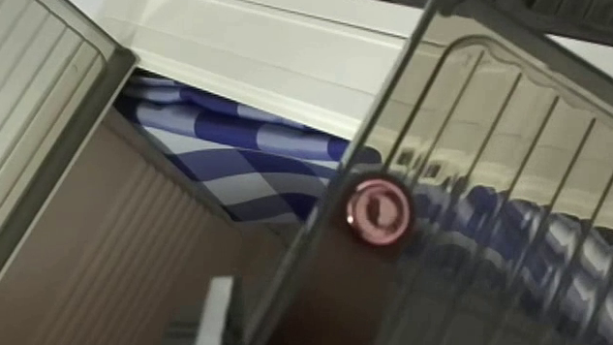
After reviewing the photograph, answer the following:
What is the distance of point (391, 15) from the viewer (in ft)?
1.05

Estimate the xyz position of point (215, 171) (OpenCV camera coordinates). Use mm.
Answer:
(-62, -1, 482)

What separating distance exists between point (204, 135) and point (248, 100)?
62 millimetres

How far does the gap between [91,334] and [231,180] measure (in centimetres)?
14.9

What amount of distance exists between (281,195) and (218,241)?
0.10 meters

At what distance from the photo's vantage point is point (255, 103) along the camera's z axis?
0.35 m

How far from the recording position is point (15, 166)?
377 mm

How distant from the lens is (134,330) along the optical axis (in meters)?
0.53

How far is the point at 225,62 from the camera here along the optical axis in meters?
0.36

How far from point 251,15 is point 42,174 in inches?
5.60

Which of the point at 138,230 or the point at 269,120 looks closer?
the point at 269,120

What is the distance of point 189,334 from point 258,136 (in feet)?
0.82

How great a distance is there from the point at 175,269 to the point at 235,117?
7.89 inches

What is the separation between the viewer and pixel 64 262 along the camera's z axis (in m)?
0.46

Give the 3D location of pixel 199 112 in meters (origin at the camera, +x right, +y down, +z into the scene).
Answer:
(-0.061, -0.034, 0.407)

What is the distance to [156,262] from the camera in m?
0.53

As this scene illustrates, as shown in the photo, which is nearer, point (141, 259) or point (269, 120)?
point (269, 120)

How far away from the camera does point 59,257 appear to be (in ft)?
1.51

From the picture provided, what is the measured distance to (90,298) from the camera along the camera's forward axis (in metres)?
0.49

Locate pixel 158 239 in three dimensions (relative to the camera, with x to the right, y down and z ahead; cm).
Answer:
(-11.0, 5.0, 52.6)
